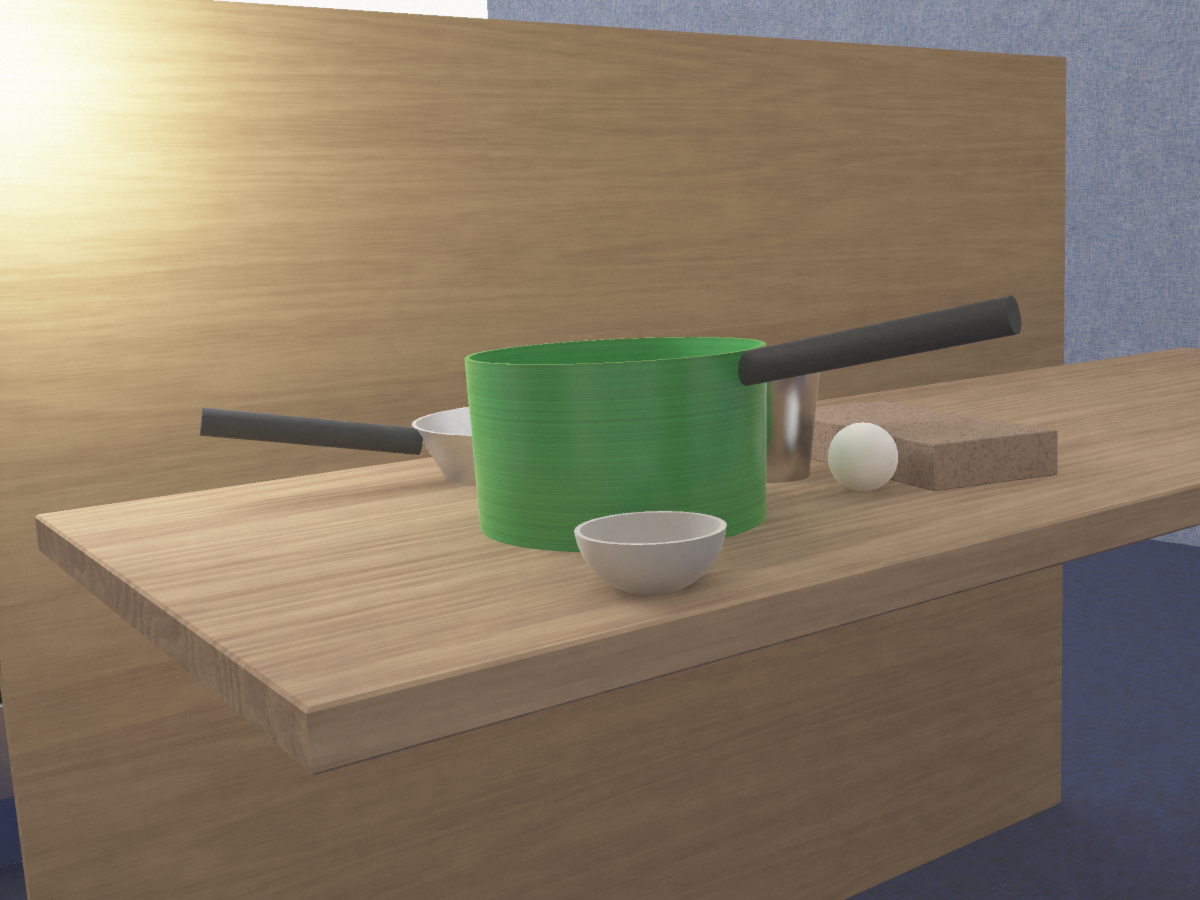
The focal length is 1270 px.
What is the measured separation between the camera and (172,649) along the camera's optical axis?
69.3cm

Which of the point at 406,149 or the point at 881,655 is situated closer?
the point at 406,149

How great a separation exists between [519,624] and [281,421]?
0.436m

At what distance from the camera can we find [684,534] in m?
0.716

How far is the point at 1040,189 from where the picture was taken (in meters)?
1.942

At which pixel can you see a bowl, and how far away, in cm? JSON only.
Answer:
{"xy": [651, 559], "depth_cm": 64.8}

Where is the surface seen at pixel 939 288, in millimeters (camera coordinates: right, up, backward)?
(489, 233, -1837)

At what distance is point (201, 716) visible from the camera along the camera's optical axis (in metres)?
1.287

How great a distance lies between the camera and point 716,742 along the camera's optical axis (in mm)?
1683

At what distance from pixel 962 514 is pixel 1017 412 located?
488mm

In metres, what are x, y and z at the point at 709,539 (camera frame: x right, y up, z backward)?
(0.057, -0.046, -0.658)

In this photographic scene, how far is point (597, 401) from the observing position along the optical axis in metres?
0.756

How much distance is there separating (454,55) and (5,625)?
2.398 ft

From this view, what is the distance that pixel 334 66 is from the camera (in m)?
1.297

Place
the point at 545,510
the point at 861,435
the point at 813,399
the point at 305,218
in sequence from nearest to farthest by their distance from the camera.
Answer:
the point at 545,510, the point at 861,435, the point at 813,399, the point at 305,218

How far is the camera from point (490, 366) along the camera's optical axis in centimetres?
78.9

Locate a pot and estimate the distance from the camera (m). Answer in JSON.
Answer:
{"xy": [658, 420], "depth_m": 0.760}

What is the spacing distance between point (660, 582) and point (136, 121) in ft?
2.634

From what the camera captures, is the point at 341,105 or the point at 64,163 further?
the point at 341,105
